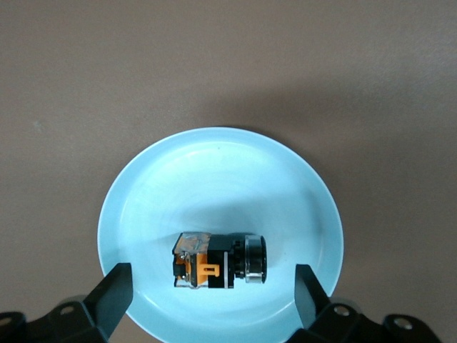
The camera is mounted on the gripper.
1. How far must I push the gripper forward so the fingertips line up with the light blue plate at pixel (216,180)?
50 mm
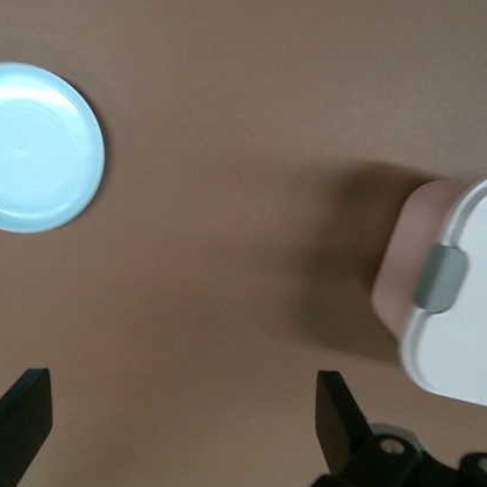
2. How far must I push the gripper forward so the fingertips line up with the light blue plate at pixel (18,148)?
357 mm
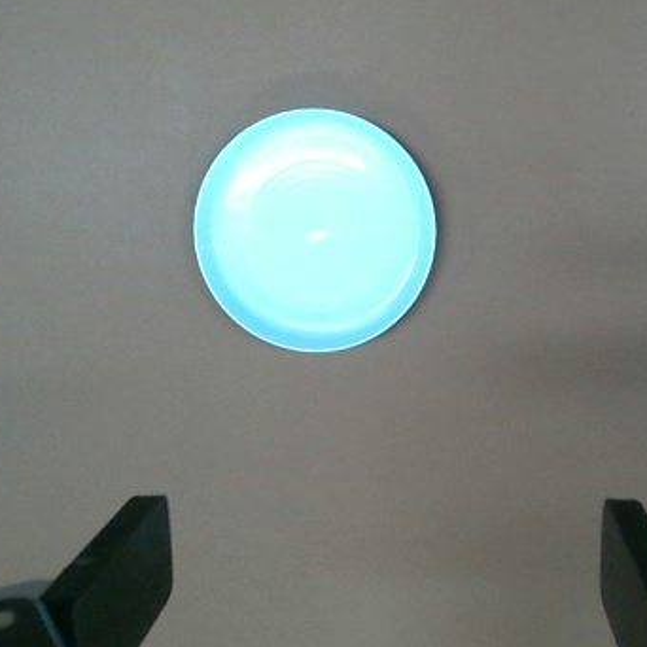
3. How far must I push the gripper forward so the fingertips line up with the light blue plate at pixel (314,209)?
410 mm
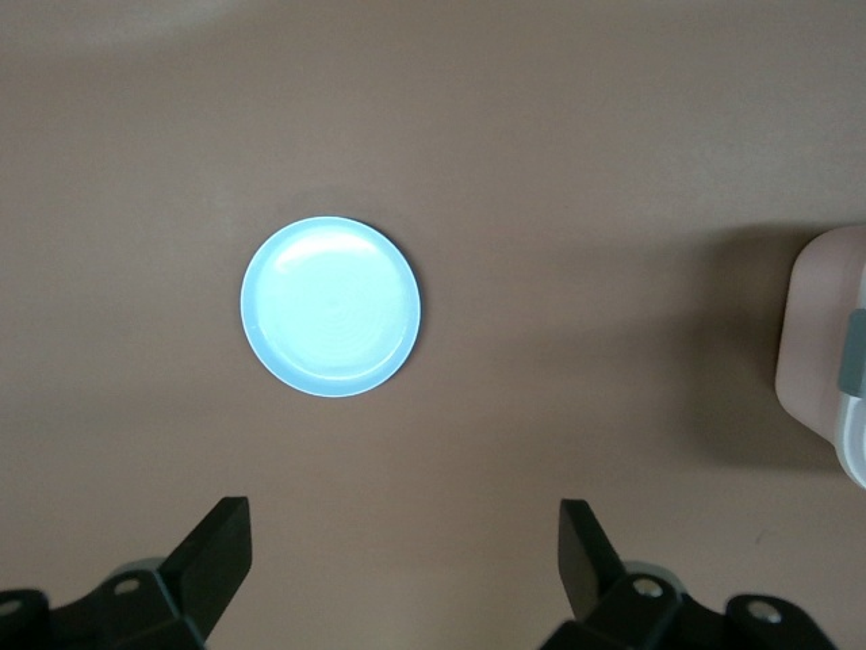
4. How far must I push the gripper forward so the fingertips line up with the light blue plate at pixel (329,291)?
386 mm
